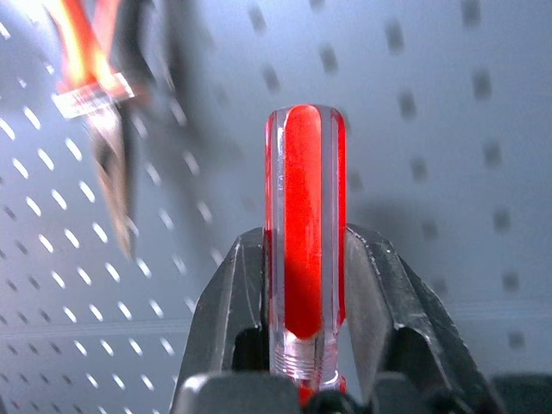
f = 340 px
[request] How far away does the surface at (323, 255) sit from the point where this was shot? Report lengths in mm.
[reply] about 92 millimetres
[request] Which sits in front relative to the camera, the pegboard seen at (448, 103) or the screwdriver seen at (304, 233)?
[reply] the screwdriver
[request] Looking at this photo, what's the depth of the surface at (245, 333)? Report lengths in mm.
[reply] about 63 millimetres
